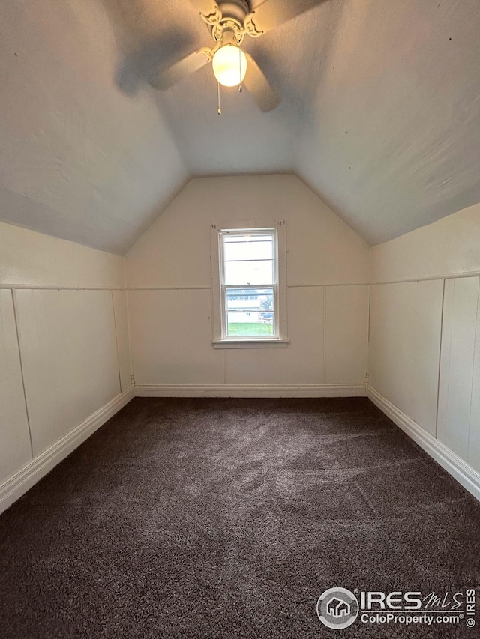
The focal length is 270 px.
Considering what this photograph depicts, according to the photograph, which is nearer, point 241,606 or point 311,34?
point 241,606

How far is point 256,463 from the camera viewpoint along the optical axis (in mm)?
2053

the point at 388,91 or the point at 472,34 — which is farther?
the point at 388,91

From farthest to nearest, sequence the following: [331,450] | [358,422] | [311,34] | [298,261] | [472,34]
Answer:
[298,261] > [358,422] > [331,450] > [311,34] > [472,34]

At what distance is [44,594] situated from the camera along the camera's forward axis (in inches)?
45.9

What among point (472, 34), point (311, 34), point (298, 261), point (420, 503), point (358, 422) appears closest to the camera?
point (472, 34)

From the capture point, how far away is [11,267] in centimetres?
179

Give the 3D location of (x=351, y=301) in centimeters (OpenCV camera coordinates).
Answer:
(127, -21, 313)

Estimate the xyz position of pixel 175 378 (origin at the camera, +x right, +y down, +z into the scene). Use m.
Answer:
(-0.78, 0.72, 3.35)

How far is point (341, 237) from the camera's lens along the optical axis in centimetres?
307

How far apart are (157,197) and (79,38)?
5.07 feet

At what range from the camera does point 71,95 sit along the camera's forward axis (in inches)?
55.0

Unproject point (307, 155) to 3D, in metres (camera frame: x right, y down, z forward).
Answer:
(0.60, -1.46, 2.43)

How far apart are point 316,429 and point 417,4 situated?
2.65 metres

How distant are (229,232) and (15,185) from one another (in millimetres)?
1997

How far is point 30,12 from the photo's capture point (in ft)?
3.47

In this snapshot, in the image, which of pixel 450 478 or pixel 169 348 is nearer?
pixel 450 478

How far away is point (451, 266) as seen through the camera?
1.89 metres

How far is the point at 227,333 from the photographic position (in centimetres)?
331

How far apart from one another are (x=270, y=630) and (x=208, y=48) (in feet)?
8.31

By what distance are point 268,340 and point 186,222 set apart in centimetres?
167

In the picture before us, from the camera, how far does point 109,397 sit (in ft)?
9.54

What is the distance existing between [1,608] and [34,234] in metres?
2.06
